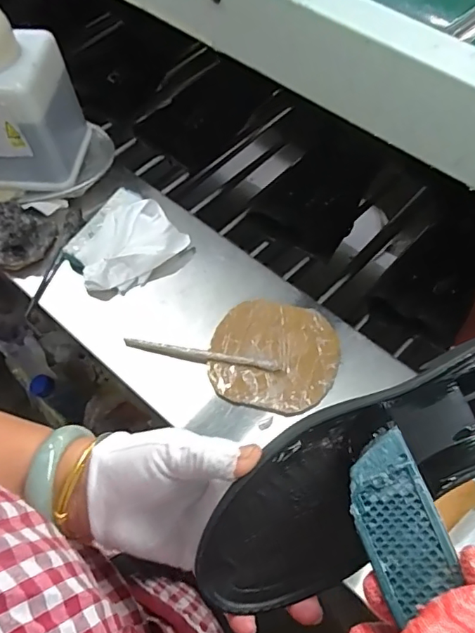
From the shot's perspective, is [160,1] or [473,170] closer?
[473,170]

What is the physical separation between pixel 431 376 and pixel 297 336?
38.0 cm

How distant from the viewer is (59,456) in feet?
1.040

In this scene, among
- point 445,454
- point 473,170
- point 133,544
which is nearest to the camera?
point 445,454

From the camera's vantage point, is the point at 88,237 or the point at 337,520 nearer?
the point at 337,520

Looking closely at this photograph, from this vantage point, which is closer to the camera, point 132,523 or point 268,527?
point 268,527

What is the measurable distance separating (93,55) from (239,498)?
2.984 ft

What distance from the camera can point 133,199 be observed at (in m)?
0.746

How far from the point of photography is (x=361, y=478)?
242 mm

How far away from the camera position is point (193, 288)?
70.2 centimetres

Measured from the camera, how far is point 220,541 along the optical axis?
259 mm

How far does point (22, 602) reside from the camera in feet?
0.738

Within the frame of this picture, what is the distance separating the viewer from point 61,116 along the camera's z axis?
2.658ft

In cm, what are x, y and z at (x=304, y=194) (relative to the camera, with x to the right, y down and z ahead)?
(10.1, -17.2, 75.0)

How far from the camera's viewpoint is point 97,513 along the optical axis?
29.4 cm

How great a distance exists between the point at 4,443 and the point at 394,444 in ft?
0.768

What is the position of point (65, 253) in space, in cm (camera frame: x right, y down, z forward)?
(-22.6, -8.0, 72.0)

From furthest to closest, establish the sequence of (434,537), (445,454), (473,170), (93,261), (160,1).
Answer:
(93,261)
(160,1)
(473,170)
(445,454)
(434,537)

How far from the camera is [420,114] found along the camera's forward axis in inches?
16.20

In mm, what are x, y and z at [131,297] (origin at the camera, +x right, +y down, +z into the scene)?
(-138, -22, 706)

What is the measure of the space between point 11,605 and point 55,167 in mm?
646

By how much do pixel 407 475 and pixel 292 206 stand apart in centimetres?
57.1

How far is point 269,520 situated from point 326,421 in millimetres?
60
